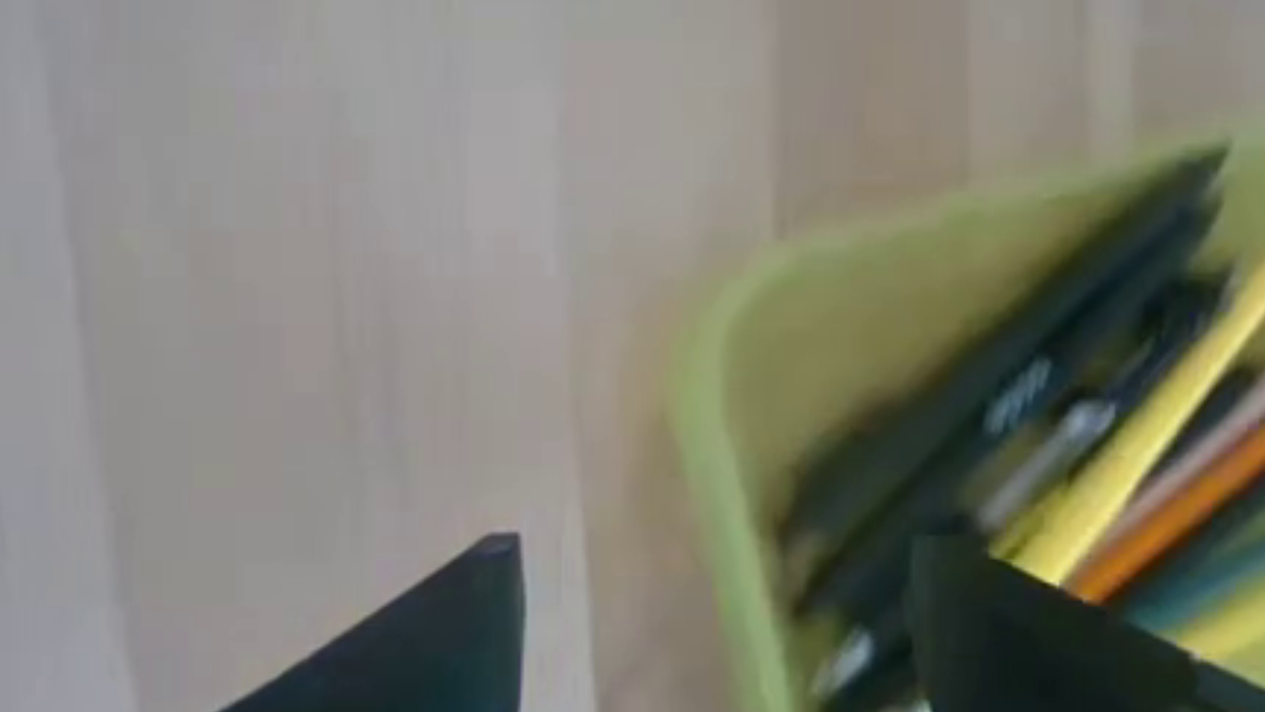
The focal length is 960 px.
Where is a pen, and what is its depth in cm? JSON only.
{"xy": [863, 469], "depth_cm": 20.7}
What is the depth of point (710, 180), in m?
0.196
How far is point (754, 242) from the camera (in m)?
0.200
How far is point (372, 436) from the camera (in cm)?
18.5
